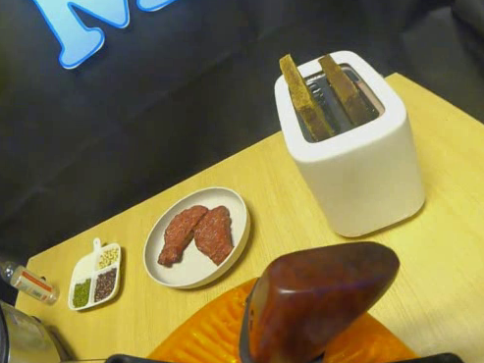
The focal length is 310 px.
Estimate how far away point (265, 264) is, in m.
0.383
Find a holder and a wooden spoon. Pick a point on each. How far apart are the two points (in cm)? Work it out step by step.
Holder: at (353, 154), depth ≈ 26.6 cm
Wooden spoon: at (318, 302), depth ≈ 6.6 cm
Difference across the image ≈ 6.5 cm
Depth difference = 26.6 − 6.6 = 20.0 cm
Straight-line distance = √(difference across the image² + depth difference²) = √(6.5² + 20.0²) = 21.0 cm
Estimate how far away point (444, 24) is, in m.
0.657
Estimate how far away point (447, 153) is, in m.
0.398
